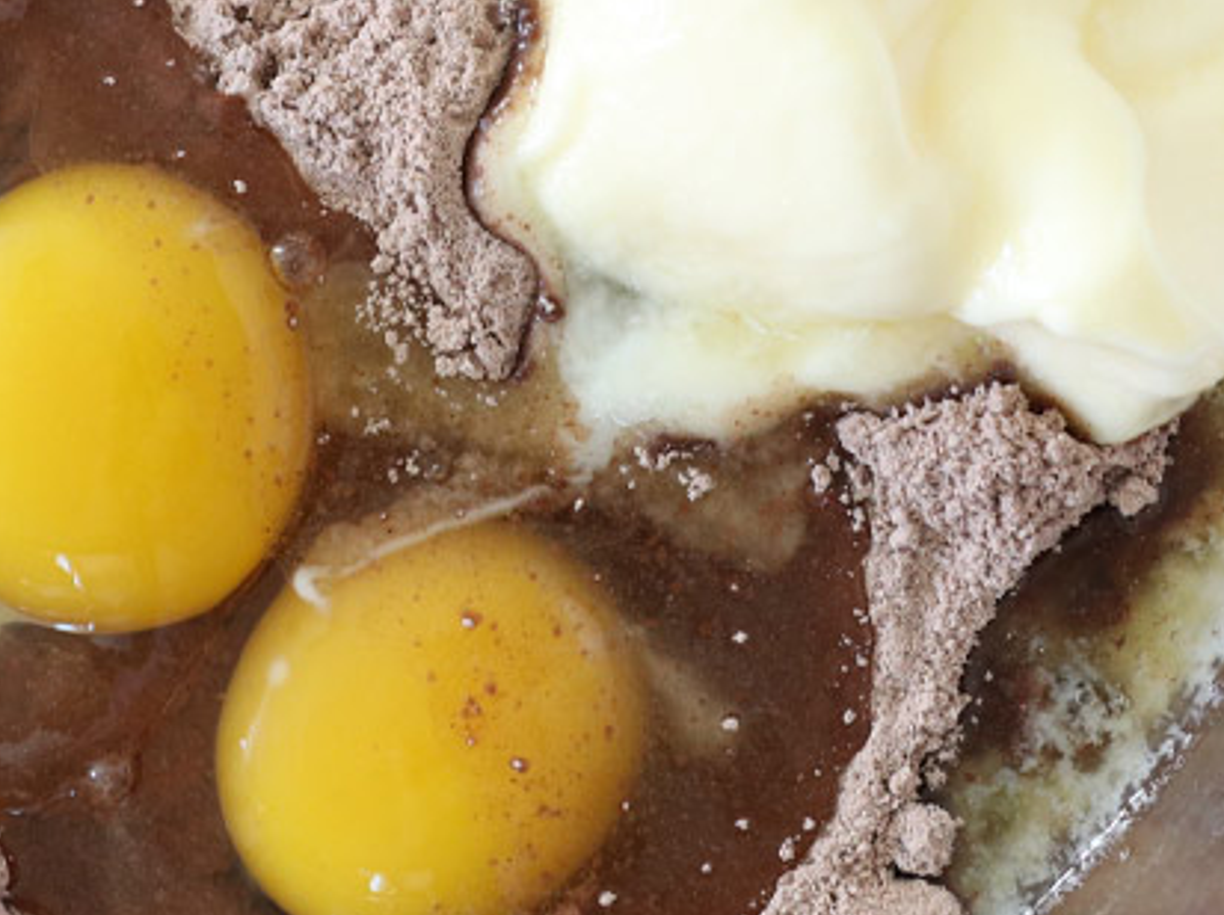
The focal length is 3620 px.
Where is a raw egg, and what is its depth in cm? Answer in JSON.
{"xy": [102, 401], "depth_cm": 32.3}
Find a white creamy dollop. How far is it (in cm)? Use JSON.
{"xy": [926, 13], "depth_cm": 31.1}
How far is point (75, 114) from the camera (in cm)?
33.1
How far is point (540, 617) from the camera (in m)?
0.331
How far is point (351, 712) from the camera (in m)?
0.328
